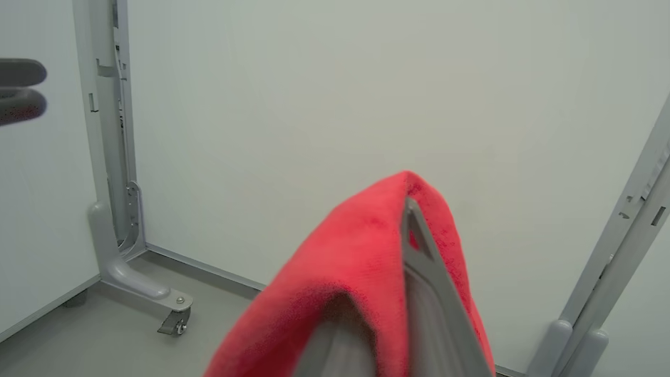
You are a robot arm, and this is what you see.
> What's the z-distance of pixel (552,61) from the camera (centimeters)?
48.5 centimeters.
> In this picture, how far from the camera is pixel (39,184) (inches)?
25.3 inches.
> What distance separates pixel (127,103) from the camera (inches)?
31.2 inches.
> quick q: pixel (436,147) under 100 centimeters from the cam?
Yes.
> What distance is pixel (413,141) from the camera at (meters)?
0.606 meters.
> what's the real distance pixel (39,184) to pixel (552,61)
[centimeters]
86.5 centimeters.
